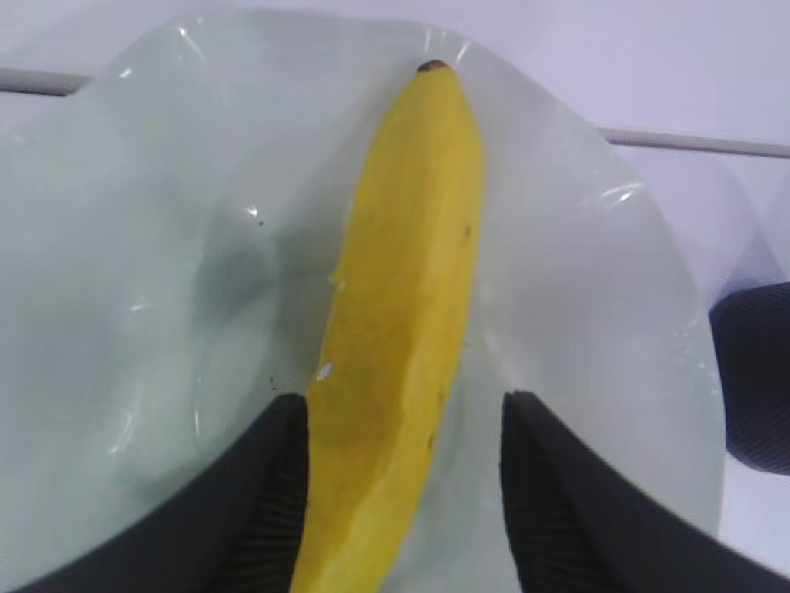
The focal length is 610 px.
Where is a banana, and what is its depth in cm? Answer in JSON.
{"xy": [390, 351], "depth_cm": 15.6}
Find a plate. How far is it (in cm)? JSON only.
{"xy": [177, 200], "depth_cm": 16.6}
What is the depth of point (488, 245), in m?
0.20
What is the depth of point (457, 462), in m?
0.20
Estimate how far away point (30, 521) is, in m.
0.16
